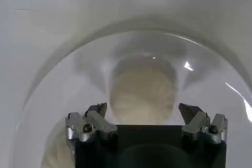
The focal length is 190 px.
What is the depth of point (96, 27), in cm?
25.2
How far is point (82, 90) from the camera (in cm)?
23.7
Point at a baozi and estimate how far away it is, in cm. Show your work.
Location: (144, 93)
Edge pixels: (110, 94), (175, 94)
Apparent size = 175 - 110 = 65 px
Actual size: about 8.3 cm
Distance from the camera = focal length * actual size / apparent size = 190 * 8.3 / 65 = 24.3 cm
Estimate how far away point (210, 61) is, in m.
0.242
